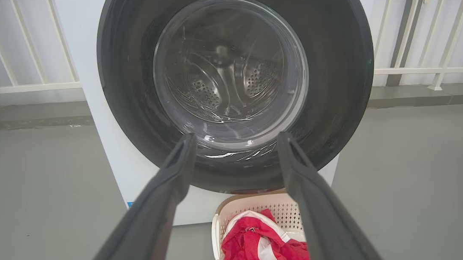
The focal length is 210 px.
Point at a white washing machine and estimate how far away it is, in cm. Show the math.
Pixel: (220, 43)
Edges: (84, 90), (369, 90)
Apparent span = 369 − 84 = 285 px
Actual span ≈ 56.8 cm
Depth = focal length × actual span / apparent span = 210 × 56.8 / 285 = 41.9 cm
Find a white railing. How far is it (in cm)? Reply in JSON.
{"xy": [46, 85], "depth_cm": 129.4}
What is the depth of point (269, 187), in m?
0.482
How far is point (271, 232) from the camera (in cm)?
50.7
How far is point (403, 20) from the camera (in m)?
1.418
